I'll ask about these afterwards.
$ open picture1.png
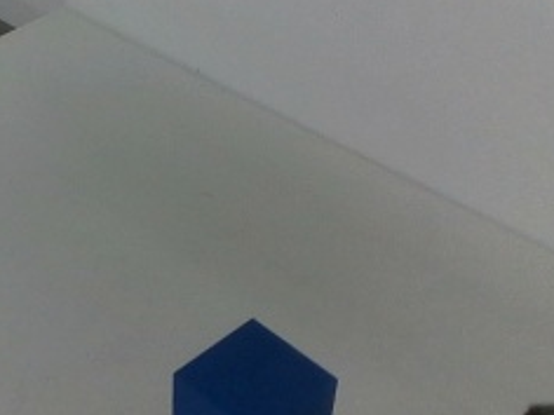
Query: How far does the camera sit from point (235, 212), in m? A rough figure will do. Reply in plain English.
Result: Close to 0.78 m.
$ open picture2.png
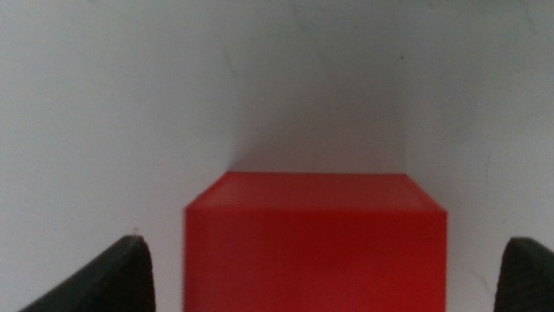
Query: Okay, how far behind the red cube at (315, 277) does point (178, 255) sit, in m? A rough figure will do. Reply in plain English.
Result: by 0.05 m
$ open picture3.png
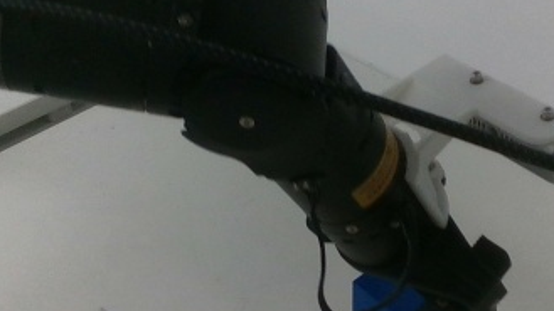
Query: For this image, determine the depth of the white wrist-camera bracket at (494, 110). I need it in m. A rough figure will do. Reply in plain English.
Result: It's 0.37 m away.
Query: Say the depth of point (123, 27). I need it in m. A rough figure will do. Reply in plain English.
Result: It's roughly 0.26 m from the lens.
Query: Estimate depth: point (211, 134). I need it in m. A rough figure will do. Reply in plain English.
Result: Somewhere near 0.28 m.
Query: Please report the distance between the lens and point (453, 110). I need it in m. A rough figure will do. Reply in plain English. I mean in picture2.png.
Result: Around 0.15 m.
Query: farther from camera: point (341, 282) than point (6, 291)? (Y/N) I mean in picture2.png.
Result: N
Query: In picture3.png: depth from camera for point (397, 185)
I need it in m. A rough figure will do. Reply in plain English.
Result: Its depth is about 0.33 m.
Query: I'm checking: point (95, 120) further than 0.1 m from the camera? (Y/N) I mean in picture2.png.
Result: Y
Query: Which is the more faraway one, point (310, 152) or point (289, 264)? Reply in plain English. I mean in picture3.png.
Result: I'd go with point (289, 264).
